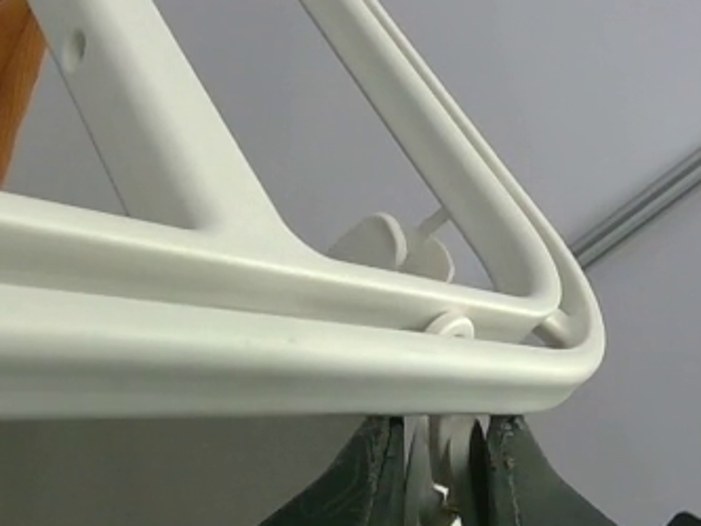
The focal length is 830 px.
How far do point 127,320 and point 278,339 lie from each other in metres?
0.02

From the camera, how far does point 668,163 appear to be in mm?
968

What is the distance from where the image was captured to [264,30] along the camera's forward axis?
0.73m

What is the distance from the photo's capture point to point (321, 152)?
84.6 cm

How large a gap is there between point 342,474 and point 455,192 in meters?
0.08

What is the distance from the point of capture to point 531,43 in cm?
79.4

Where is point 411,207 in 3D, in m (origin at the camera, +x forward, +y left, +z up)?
(0.936, -0.070, 0.062)

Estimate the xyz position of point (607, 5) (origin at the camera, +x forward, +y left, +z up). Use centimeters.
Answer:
(77.6, -24.4, 24.5)

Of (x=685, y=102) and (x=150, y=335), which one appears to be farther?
(x=685, y=102)

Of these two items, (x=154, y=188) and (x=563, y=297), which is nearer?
(x=154, y=188)

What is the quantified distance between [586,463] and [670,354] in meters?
0.17

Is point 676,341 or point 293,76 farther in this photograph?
point 676,341

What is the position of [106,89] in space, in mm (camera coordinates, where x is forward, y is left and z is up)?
(135, 38, 27)

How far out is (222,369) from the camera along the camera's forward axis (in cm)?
9.4

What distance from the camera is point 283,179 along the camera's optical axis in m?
0.86

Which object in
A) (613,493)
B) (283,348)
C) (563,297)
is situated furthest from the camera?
(613,493)

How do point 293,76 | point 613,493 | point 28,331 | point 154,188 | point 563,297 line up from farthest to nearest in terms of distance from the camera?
point 613,493
point 293,76
point 563,297
point 154,188
point 28,331

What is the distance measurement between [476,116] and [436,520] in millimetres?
757

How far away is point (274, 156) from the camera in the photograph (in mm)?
836

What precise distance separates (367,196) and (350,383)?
0.80 metres

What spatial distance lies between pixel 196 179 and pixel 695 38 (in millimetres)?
830

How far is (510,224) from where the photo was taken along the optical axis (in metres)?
0.17

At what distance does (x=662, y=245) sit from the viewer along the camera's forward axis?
3.271 feet
